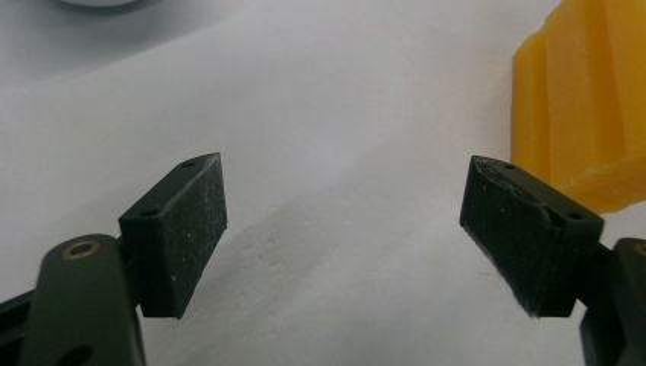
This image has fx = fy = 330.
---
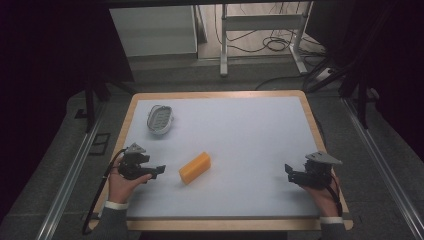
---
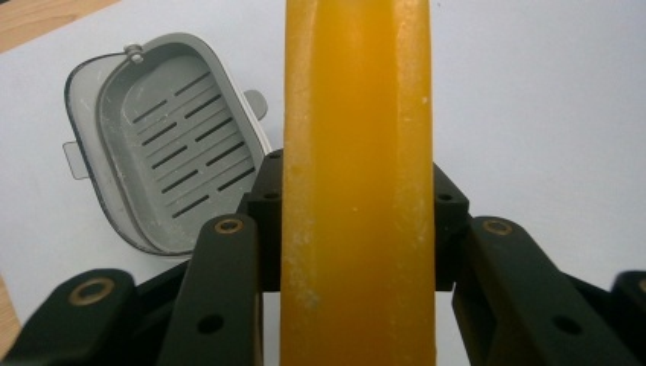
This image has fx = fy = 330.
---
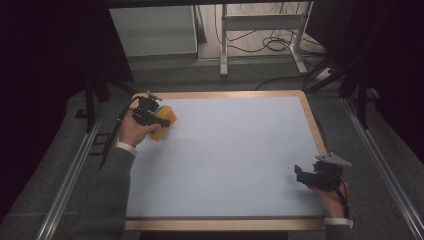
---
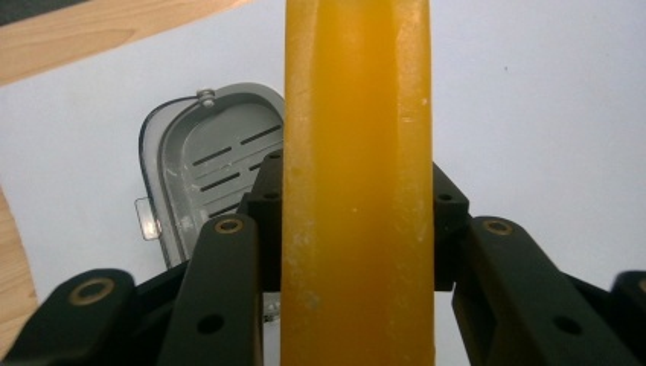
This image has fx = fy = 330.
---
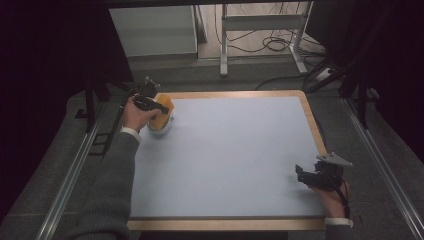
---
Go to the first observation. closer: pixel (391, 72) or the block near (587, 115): The block near (587, 115).
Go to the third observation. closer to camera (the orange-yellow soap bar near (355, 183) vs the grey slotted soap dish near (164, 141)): The orange-yellow soap bar.
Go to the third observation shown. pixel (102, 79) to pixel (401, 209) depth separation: 4.5 inches.
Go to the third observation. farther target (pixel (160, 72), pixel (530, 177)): Pixel (530, 177).
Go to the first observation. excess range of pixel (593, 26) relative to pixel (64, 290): 3.2 inches.
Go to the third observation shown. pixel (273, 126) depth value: 9.1 inches.
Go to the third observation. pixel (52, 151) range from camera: 8.5 inches.
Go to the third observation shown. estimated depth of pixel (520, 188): 9.1 inches.
